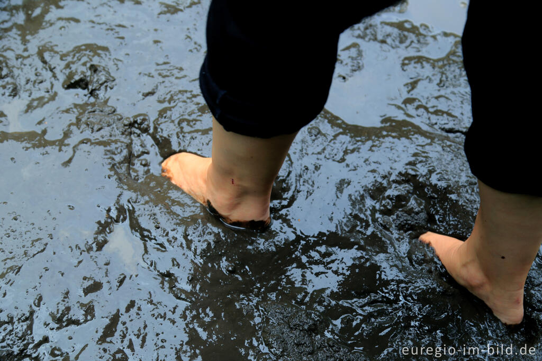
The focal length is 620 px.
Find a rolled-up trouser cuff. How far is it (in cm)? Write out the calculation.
Position in the image: (253, 111)
Edge pixels: (204, 97), (306, 125)
Apparent size = √((306 - 204)² + (125 - 97)²) = 106 px
Real size ≈ 16.0 cm
Distance = focal length · real size / apparent size = 620 · 16.0 / 106 = 93.6 cm
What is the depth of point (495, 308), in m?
1.163
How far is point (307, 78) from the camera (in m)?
0.921
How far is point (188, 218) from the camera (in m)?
1.238
